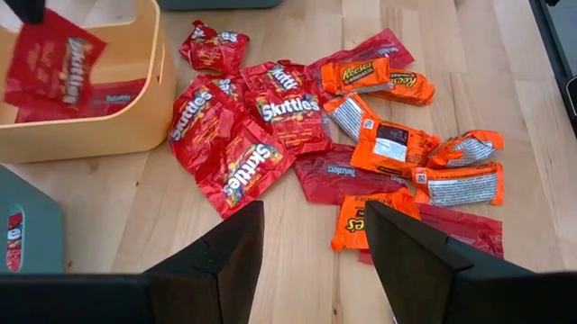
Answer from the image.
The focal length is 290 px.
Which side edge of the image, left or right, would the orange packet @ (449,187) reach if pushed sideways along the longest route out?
left
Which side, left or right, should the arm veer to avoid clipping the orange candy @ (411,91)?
left
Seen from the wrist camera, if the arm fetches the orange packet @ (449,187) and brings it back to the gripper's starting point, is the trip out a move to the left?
no
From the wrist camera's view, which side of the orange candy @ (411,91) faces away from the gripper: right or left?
right
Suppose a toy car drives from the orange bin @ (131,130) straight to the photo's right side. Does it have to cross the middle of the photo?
yes
